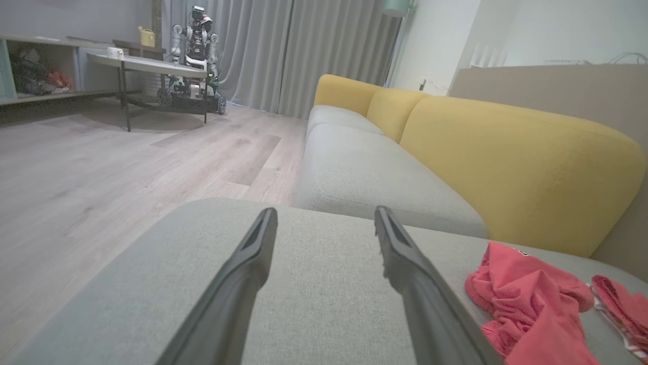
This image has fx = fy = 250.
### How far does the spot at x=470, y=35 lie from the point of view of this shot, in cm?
161.2 centimetres

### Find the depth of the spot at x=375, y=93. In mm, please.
2608 millimetres

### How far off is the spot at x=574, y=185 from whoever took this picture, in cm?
60.9 centimetres

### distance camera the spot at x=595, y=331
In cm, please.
31.7 centimetres

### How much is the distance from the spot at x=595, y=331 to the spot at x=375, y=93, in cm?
261.6 centimetres

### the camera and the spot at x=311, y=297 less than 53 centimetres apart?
yes

